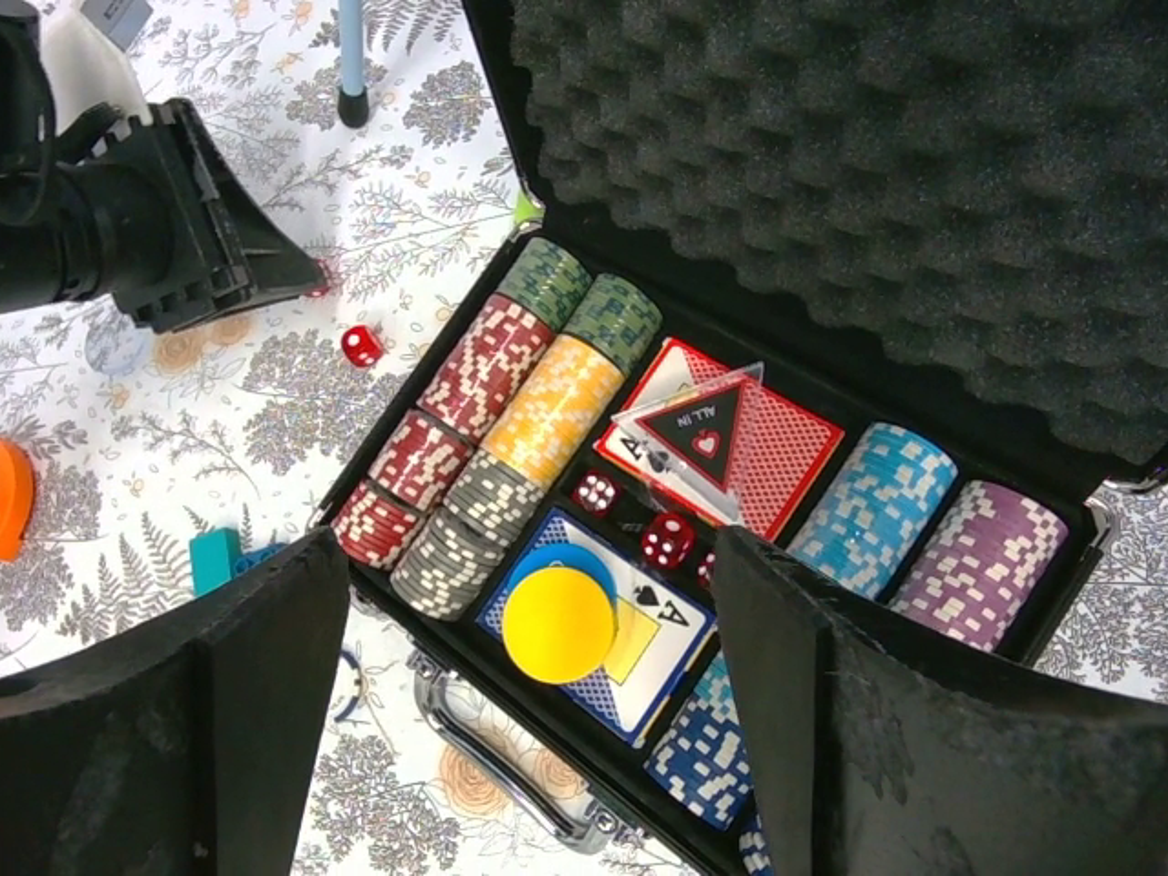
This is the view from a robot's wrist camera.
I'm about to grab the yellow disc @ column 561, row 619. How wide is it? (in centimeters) 4.9 centimeters
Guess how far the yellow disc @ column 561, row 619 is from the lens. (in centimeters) 34.3 centimeters
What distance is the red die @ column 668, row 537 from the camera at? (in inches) 13.8 inches
